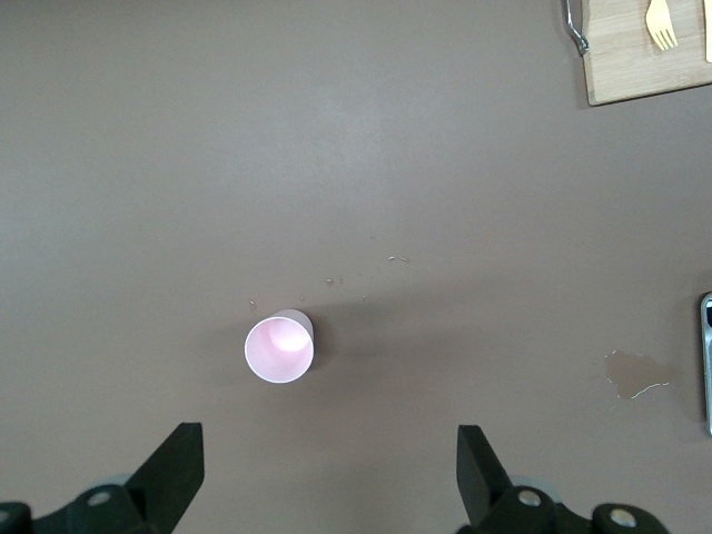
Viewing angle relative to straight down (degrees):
8
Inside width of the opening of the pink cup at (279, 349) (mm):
70
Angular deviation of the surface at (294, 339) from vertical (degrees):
88
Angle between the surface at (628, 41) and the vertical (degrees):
89
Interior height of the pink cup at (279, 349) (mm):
73
